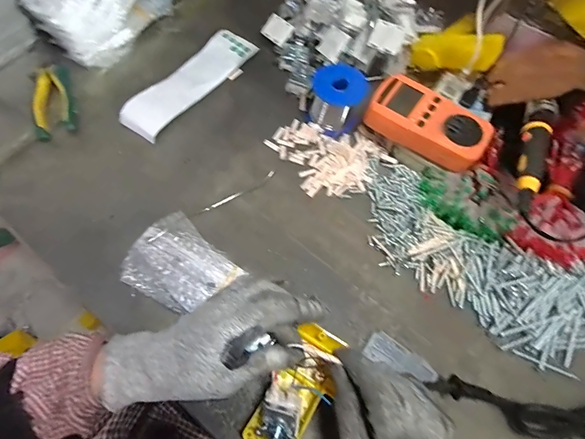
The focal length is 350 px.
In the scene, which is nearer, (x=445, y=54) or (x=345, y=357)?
(x=345, y=357)

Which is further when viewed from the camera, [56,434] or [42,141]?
[42,141]

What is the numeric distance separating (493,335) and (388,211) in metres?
0.161

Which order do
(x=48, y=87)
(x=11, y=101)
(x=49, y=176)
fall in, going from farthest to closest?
1. (x=11, y=101)
2. (x=48, y=87)
3. (x=49, y=176)

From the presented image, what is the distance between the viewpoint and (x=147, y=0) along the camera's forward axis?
0.456 meters

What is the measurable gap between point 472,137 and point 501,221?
0.097 meters

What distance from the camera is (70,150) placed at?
1.298ft

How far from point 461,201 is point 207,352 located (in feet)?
1.022

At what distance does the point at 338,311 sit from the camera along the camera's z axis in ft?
1.257

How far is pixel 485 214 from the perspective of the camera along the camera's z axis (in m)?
0.410

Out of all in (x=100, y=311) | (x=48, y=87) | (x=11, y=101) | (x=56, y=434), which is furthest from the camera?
(x=11, y=101)

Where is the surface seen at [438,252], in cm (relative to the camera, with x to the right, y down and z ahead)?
(15.7, 3.4, 41.2)

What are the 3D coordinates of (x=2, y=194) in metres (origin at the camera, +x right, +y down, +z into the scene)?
(-0.336, -0.029, 0.371)

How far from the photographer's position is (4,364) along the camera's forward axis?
292 millimetres

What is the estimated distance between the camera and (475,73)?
44.8 cm

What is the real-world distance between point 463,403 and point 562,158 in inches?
11.47

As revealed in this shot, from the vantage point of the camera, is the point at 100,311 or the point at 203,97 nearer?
the point at 100,311

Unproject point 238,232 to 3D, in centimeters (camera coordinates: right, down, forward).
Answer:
(-6.3, 1.3, 39.4)

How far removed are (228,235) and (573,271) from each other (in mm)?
365

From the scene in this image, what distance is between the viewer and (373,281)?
15.73 inches

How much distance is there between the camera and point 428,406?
27.7cm

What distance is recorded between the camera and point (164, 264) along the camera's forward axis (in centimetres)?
35.5

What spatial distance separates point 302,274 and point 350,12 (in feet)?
1.022
